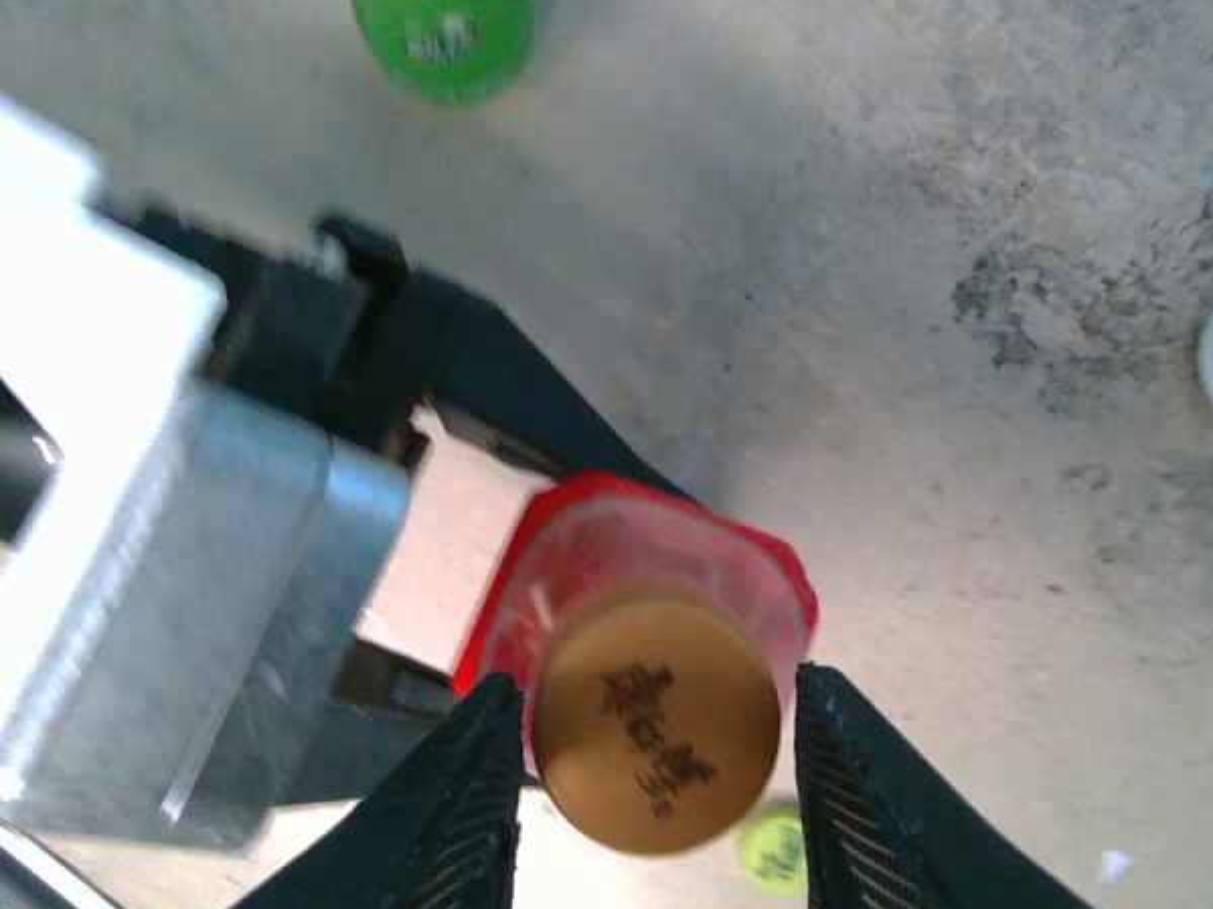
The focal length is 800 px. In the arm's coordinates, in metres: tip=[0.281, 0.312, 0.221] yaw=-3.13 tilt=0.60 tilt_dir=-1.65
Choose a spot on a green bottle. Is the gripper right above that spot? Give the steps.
Green bottle: at (448, 25)
Going straight down, the gripper lands at: (660, 711)
Error right in the picture ≈ -0.064 m
Error up in the picture ≈ 0.197 m
Picture right, in the arm's axes = (cos(yaw), sin(yaw)) = (cos(-3.13), sin(-3.13)) = (-1.000, -0.012)
Picture up, in the arm's axes = (-sin(yaw), cos(yaw)) = (0.012, -1.000)
Move = error right × picture right + error up × picture up = -0.064 × (-1.000, -0.012) + 0.197 × (0.012, -1.000) = (0.066, -0.196) m
Goal = tip + move = (0.281, 0.312) + (0.066, -0.196) = (0.347, 0.116) m
Length of the move = √(0.066² + (-0.196)²) = 0.207 m
Lined up (within 0.02 m)? 0.207 ≥ 0.02, so no
